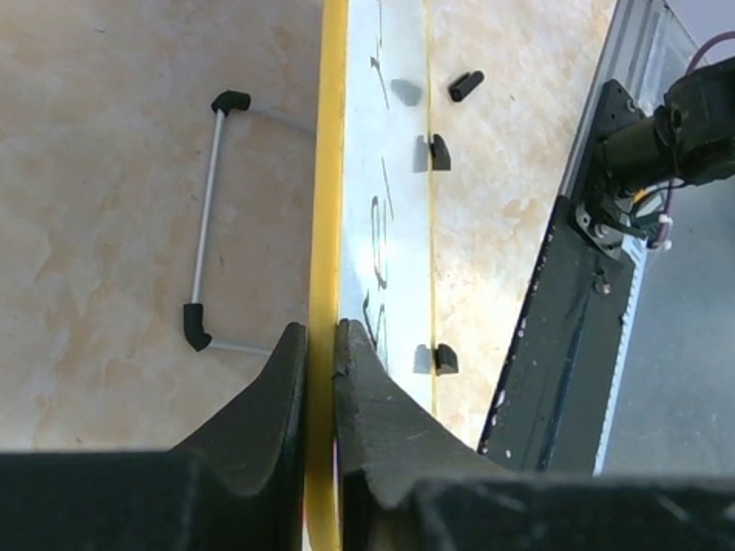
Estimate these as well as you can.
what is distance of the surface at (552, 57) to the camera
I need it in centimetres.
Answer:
64.8 centimetres
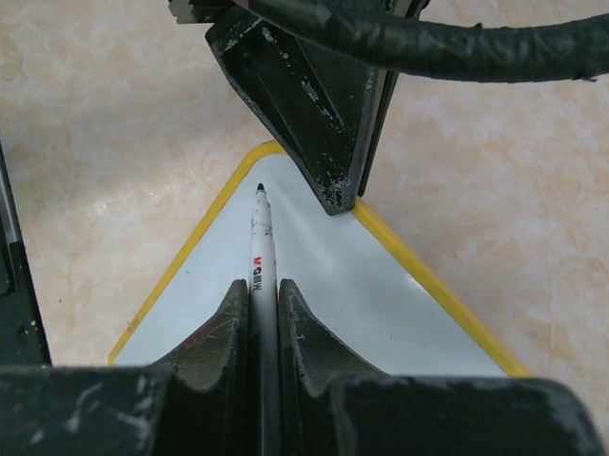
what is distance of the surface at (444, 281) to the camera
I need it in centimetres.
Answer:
40.7 centimetres
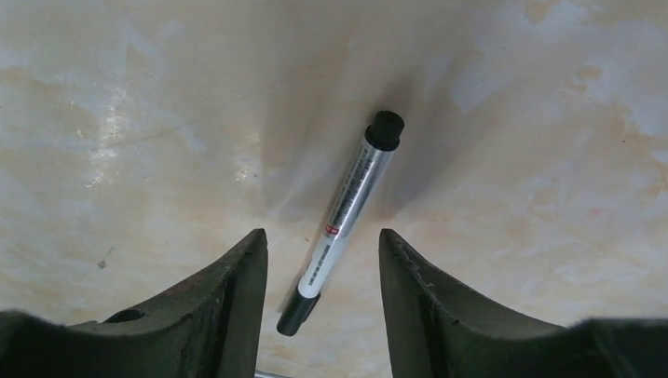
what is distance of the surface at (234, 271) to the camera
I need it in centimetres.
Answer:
9.9 centimetres
